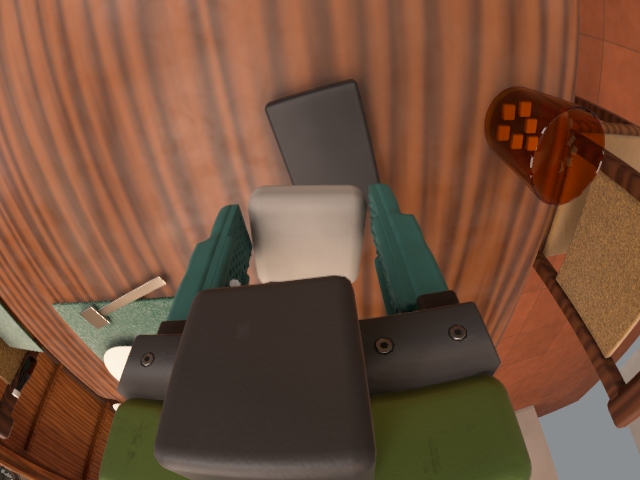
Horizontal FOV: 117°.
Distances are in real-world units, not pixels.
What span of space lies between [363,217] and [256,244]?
0.06m

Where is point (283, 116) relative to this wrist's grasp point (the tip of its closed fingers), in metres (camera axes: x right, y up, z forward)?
(-0.024, 0.091, 0.086)

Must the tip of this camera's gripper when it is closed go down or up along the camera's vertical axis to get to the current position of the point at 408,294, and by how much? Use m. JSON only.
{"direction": "down", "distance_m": 0.028}

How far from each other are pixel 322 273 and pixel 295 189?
0.05 m

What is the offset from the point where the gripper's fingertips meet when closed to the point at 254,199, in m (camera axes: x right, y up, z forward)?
(-0.025, 0.008, -0.010)

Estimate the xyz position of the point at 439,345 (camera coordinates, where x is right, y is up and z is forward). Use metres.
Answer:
(0.027, -0.024, 0.064)

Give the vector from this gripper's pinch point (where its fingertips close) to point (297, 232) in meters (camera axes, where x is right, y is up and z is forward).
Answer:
(-0.004, -0.008, -0.004)

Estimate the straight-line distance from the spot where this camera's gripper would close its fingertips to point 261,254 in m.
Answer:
0.03

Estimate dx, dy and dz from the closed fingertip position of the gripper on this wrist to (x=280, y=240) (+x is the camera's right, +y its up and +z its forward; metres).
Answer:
(-0.013, -0.012, -0.001)

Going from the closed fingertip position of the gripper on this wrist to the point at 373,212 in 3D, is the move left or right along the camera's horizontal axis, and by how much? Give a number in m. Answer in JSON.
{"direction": "right", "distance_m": 0.030}

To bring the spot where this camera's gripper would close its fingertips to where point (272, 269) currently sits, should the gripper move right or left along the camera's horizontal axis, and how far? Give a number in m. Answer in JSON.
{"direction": "left", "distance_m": 0.019}

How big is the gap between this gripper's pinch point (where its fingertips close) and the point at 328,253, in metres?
0.02

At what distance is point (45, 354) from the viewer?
178.7cm

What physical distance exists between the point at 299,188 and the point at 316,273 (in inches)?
1.90

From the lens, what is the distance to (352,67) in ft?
0.77

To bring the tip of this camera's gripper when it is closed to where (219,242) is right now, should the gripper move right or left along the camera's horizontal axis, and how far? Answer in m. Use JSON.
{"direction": "left", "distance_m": 0.035}

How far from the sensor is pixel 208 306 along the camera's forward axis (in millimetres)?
54

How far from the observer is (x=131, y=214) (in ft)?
1.03

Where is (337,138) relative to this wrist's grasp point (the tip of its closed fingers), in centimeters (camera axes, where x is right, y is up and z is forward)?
(2.2, 7.5, 10.0)

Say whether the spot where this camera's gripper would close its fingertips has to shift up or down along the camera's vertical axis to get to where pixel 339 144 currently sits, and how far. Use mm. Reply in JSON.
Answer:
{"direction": "up", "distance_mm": 71}
